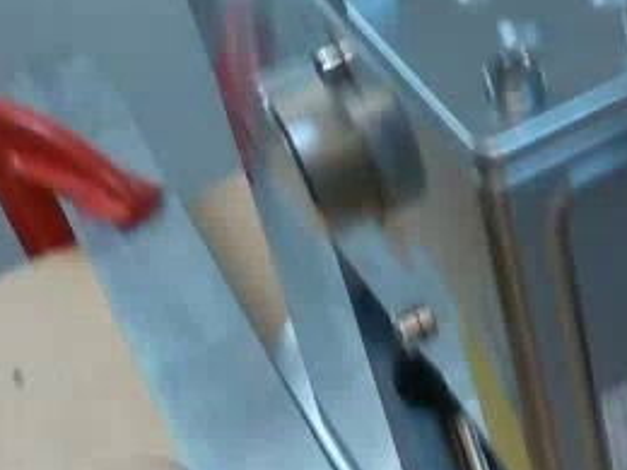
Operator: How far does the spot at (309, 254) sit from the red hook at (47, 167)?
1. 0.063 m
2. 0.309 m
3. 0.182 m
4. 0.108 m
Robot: 2
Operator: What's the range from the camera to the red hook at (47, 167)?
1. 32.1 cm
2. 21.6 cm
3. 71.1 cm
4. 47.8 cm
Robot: 3
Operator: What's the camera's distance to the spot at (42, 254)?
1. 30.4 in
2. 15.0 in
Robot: 1
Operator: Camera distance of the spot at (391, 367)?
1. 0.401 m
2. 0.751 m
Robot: 1
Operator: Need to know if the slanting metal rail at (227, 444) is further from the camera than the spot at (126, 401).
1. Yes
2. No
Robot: 2
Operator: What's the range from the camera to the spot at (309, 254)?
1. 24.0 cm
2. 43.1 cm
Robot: 2
